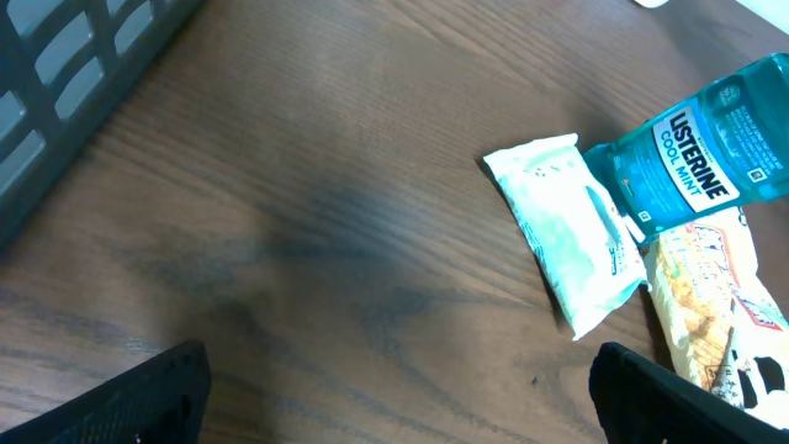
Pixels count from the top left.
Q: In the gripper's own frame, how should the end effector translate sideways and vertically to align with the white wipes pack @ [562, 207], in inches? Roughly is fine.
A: 4 inches to the right, 1 inch down.
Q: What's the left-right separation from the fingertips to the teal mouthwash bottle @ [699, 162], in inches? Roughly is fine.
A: 7 inches to the right.
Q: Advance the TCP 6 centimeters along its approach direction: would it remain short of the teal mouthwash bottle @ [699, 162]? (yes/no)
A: Yes.
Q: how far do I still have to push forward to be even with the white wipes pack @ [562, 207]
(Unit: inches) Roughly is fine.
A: ~6 inches.
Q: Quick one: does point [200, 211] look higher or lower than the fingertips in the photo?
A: Point [200, 211] is higher in the photo.
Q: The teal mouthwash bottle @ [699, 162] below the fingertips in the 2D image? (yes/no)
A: No.
